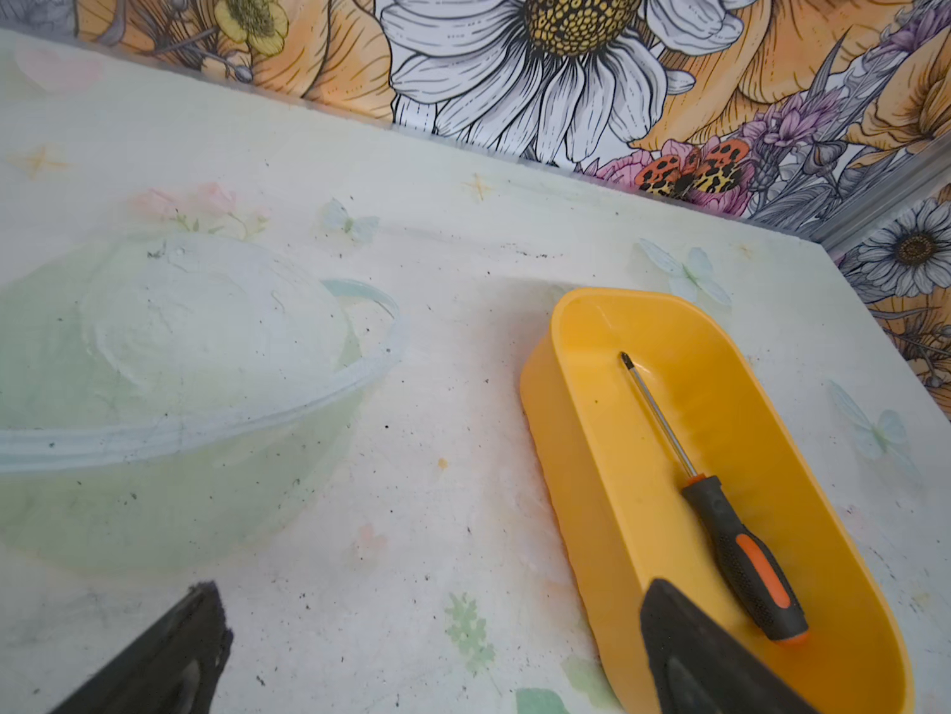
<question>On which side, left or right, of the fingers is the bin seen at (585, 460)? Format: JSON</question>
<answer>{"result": "right"}</answer>
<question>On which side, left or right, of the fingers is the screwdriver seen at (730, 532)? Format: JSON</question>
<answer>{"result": "right"}</answer>
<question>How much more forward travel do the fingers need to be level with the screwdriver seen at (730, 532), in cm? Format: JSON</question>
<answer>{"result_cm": 14.8}</answer>
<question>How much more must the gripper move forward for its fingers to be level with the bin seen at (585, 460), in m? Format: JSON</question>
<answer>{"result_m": 0.125}</answer>
